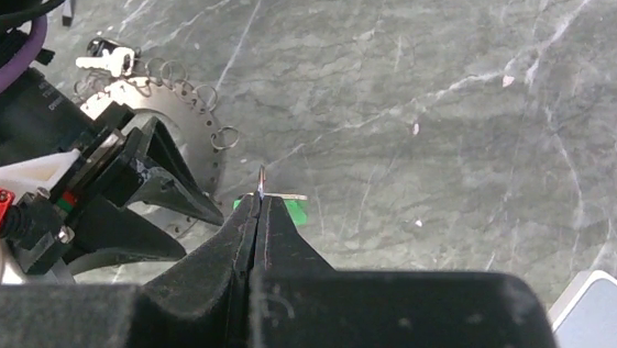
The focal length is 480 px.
* **which nearer the spot at <329, 29> or the spot at <481, 300>:** the spot at <481, 300>
* **the spot at <315, 123> camera distance:** 36.1 cm
* **the spot at <372, 177> distance from the spot at <315, 123>:** 5.9 cm
* **the spot at <372, 177> range from camera:** 34.7 cm
* **depth to the spot at <393, 212>:** 34.1 cm
* **the spot at <329, 29> / the spot at <393, 212> distance:** 15.2 cm
* **the spot at <475, 94> depth from viewpoint:** 35.0 cm
